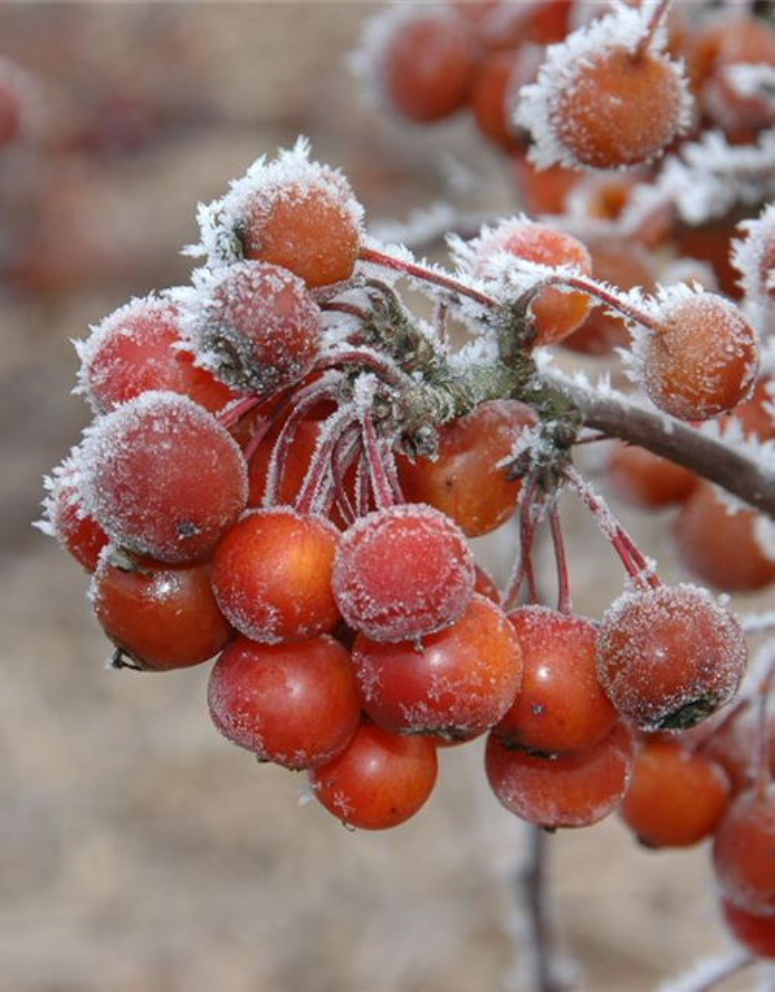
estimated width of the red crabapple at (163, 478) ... 0.012 m
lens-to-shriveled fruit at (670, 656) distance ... 0.146 m
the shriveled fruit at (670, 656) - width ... 0.011 m
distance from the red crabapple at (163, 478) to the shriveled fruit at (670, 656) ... 0.040 m
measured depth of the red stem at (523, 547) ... 0.159 m
